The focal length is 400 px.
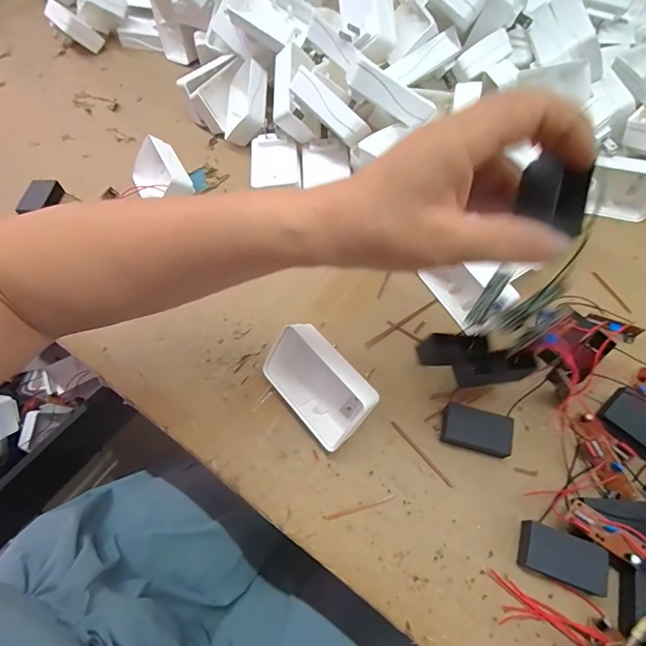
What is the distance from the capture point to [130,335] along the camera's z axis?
0.364 meters

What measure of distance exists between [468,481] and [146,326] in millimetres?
304

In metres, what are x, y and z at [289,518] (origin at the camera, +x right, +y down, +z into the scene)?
(-0.024, 0.140, 0.284)

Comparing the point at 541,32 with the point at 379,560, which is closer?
the point at 379,560

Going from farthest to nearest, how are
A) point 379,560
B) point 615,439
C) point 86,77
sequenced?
point 86,77 > point 615,439 > point 379,560

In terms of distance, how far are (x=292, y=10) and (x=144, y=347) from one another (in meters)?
0.414

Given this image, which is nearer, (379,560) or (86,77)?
(379,560)

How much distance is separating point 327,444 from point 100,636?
0.216m

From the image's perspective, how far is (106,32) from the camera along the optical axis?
65.0 centimetres

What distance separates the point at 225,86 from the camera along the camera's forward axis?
50.2 centimetres

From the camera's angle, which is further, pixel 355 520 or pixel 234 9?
pixel 234 9

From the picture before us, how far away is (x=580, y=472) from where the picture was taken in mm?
293

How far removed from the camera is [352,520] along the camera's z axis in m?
0.282

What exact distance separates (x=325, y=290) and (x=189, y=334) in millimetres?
132

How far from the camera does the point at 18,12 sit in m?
0.716

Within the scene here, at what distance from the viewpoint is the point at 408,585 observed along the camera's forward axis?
0.263m

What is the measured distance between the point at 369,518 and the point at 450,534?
0.056 meters

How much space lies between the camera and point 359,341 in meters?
0.354

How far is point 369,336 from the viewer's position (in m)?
0.356

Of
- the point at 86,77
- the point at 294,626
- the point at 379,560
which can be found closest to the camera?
the point at 379,560

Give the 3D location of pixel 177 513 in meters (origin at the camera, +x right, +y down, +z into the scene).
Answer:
(-0.161, 0.210, 0.438)

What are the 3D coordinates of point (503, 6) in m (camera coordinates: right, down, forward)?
(0.178, -0.313, 0.392)

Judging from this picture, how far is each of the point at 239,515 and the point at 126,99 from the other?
58.2 centimetres
